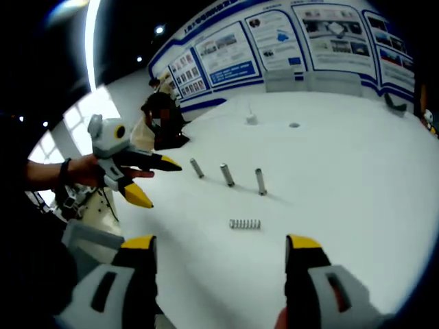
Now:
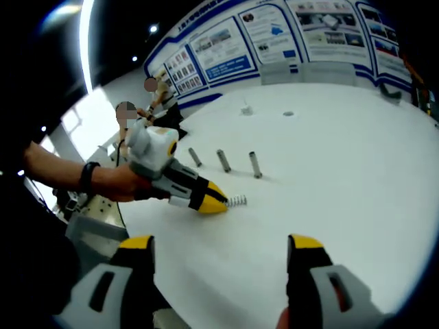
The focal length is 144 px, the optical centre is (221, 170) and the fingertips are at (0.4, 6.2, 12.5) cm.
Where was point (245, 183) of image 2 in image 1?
[248, 199]
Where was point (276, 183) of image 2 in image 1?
[280, 200]
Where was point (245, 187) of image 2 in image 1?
[249, 204]
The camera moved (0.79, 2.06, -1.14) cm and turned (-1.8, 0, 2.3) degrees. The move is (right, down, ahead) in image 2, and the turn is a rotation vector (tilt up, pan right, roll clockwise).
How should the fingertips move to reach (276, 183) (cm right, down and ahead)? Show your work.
In image 1: (280, 200)
Lens distortion: too large to triangulate
Estimated depth: about 25.2 cm
Right of the camera: about 10.1 cm
Down from the camera: about 2.5 cm
Offset = (right, down, depth) - fingertips = (10.1, 2.5, 25.2) - (0.4, 6.2, 12.5) = (9.7, -3.7, 12.7) cm
Between the fingers? no
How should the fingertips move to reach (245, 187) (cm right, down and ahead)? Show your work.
In image 1: (249, 204)
Lens distortion: too large to triangulate
Estimated depth: about 27.5 cm
Right of the camera: about 4.5 cm
Down from the camera: about 3.4 cm
Offset = (right, down, depth) - fingertips = (4.5, 3.4, 27.5) - (0.4, 6.2, 12.5) = (4.1, -2.8, 15.0) cm
Between the fingers? no
